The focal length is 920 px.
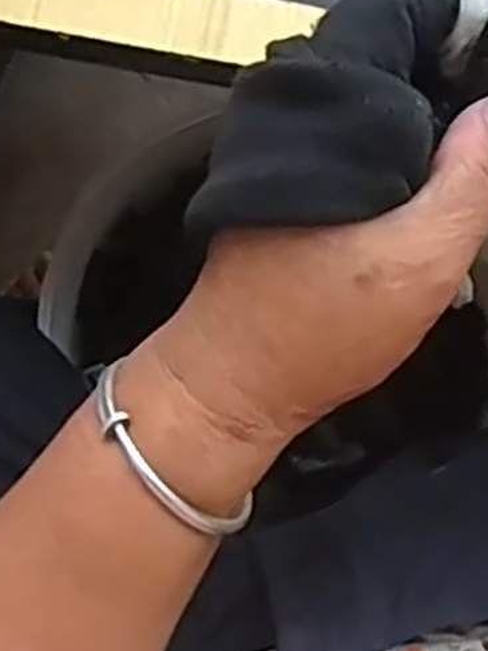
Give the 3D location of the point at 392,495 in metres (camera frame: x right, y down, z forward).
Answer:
(0.052, 0.059, 0.316)

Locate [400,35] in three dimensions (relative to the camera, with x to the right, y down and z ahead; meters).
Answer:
(0.039, -0.073, 0.225)

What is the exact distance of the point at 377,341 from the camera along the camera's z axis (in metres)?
0.230

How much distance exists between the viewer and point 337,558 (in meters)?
0.292

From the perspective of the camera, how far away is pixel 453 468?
0.316 meters

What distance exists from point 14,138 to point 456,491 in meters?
0.691

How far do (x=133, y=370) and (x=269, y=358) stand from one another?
44mm

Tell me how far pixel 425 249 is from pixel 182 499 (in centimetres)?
9.1

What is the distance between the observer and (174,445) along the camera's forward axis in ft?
0.787

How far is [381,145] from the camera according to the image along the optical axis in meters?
0.216

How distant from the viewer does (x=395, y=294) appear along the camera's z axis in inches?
8.79

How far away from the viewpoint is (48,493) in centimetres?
25.0

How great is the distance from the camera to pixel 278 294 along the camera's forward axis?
224 mm

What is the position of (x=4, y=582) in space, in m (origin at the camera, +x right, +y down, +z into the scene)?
(-0.063, 0.068, 0.256)

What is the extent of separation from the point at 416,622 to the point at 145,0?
247 mm

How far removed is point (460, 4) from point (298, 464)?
15.09 inches

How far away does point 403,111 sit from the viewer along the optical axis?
0.215 meters

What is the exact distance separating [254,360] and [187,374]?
2.0cm
